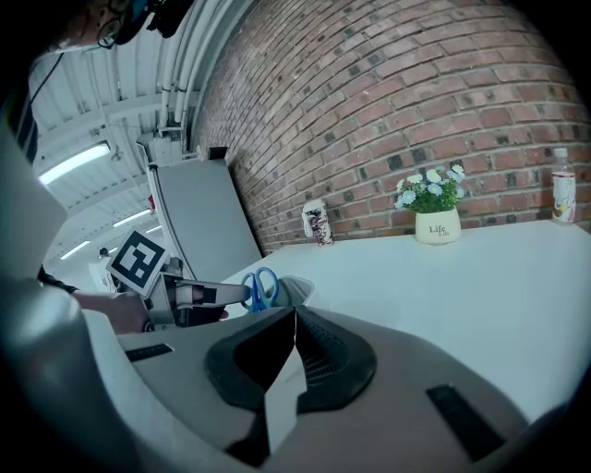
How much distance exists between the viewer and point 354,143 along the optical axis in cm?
39.7

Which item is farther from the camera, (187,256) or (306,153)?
(187,256)

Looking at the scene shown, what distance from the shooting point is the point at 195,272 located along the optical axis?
0.72 metres

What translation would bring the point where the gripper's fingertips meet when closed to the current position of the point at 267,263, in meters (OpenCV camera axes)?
(-0.129, 0.065, 0.525)

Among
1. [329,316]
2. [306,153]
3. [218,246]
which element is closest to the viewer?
[329,316]

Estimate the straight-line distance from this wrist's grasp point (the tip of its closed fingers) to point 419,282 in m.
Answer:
0.24

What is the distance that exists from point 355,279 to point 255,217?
34.92 inches

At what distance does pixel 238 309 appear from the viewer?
33.1cm

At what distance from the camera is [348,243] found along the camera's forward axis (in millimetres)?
501

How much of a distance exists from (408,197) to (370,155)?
0.656 feet

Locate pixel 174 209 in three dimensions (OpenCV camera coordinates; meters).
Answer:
(-0.724, -0.171, 0.662)

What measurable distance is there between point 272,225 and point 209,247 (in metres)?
0.43

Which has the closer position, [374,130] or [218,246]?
[374,130]

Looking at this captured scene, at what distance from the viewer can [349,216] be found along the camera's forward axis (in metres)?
0.52

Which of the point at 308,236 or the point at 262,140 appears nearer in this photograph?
the point at 308,236

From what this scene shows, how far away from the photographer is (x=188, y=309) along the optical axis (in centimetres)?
15.4

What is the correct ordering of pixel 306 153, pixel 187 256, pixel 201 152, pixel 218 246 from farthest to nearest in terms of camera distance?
1. pixel 201 152
2. pixel 218 246
3. pixel 187 256
4. pixel 306 153

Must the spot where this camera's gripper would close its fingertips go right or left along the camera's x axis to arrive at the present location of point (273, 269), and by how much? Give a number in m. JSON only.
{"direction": "left", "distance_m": 0.083}

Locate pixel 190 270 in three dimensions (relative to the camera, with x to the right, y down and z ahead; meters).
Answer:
(-0.629, 0.190, 0.704)

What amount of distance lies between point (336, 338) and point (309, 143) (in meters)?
0.62

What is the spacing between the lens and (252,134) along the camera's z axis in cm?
69.5

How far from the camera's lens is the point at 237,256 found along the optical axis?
0.92 m

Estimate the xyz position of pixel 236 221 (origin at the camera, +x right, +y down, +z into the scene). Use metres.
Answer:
(-0.422, -0.119, 0.936)

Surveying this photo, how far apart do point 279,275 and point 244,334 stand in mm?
404

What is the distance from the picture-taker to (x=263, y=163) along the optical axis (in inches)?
28.67

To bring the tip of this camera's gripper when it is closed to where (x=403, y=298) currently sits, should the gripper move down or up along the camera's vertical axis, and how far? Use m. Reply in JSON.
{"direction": "down", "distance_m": 0.044}

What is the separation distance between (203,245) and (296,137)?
2.580 ft
